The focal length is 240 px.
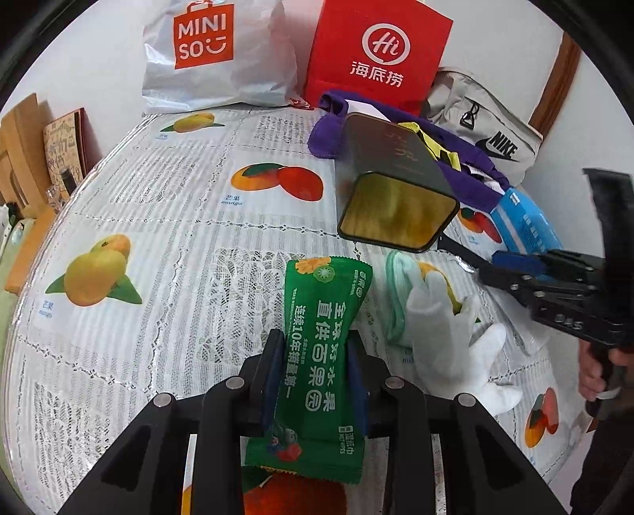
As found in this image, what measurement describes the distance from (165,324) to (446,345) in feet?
0.513

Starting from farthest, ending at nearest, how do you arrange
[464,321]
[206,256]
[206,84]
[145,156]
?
[206,84] > [145,156] > [206,256] > [464,321]

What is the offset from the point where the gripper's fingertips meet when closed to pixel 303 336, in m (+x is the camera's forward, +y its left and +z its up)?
(-0.014, 0.004, 0.005)

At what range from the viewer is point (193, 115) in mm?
267

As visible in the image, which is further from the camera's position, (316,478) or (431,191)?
(431,191)

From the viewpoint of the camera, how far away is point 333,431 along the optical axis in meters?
0.093

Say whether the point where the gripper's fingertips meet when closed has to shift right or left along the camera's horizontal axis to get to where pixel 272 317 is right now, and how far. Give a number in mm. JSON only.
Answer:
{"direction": "left", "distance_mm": 23}

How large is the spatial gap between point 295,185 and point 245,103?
23.9 cm

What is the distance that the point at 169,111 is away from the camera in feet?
0.875

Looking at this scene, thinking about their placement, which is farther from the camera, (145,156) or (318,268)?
(145,156)

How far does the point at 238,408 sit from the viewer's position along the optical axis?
0.071m

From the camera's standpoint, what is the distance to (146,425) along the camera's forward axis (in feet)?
0.176

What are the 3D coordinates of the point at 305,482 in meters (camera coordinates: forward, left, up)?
(0.087, 0.004, -0.101)

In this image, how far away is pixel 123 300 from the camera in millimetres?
117

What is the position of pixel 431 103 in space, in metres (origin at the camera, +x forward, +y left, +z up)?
(0.356, -0.239, 0.348)

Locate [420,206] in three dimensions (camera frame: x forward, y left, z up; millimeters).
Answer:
(151, -73, 47)

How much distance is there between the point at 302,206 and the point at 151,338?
0.484ft

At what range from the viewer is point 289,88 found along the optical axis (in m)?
0.306

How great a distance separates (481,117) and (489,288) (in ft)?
1.304

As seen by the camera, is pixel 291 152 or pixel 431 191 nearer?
pixel 431 191

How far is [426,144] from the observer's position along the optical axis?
0.277 m

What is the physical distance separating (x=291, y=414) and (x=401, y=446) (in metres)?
0.061

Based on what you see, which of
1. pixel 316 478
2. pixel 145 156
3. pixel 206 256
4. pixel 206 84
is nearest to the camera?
pixel 316 478

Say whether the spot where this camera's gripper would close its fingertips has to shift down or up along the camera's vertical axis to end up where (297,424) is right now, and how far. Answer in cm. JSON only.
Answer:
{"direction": "down", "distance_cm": 3.3}

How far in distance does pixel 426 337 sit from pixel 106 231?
238mm

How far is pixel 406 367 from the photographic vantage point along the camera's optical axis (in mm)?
131

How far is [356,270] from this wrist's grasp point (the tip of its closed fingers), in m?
0.045
